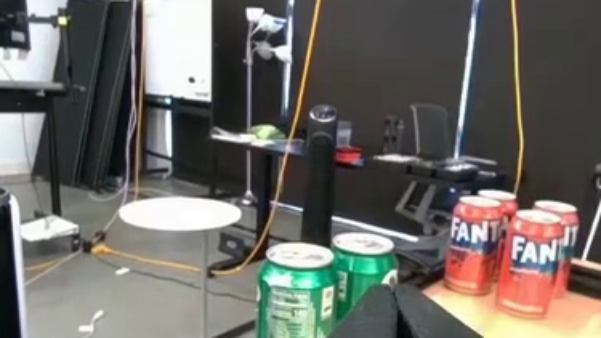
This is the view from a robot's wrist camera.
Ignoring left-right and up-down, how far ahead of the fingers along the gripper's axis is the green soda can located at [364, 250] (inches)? 12 in
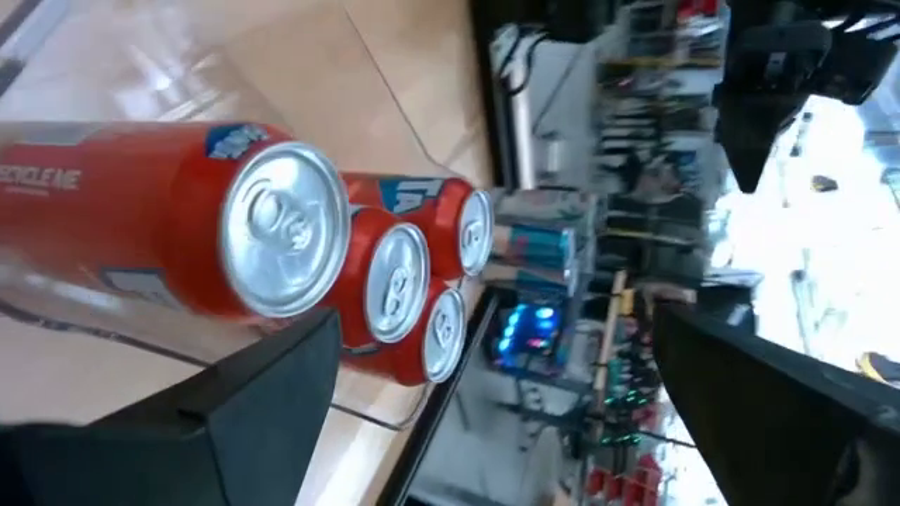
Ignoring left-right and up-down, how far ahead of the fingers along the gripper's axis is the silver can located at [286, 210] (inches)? 2 in
